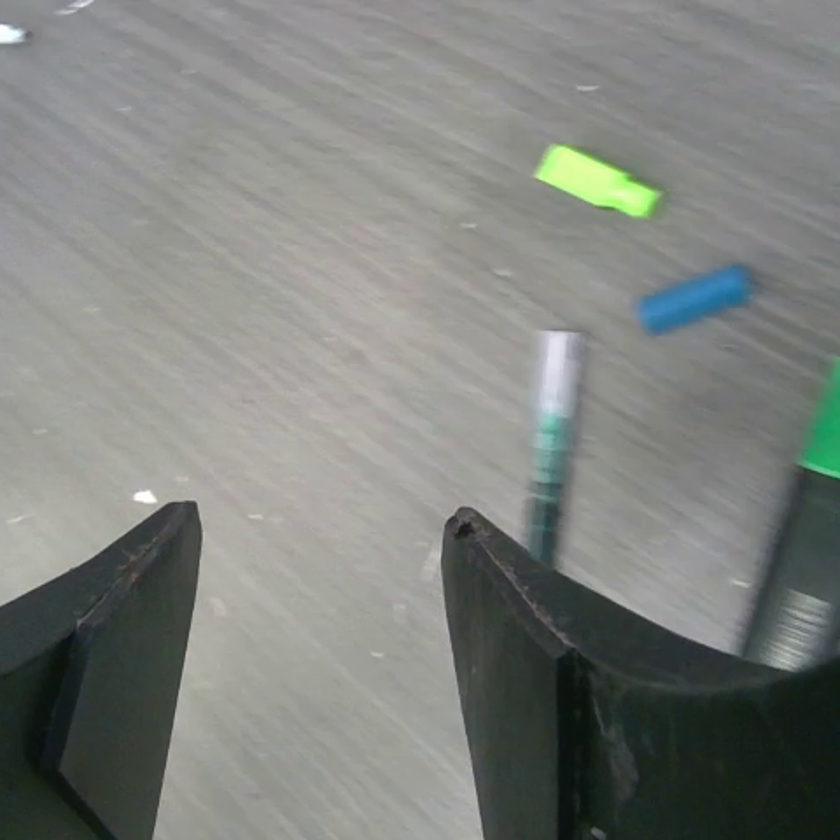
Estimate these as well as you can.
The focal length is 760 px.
After flipping this image so left swaps with right, is the blue cap at x=718, y=289 on the right or left?
=> left
Stitching this image onto the right end of a panorama, would the blue cap at x=718, y=289 sit nearer the stitch line than the far edge?
=> no
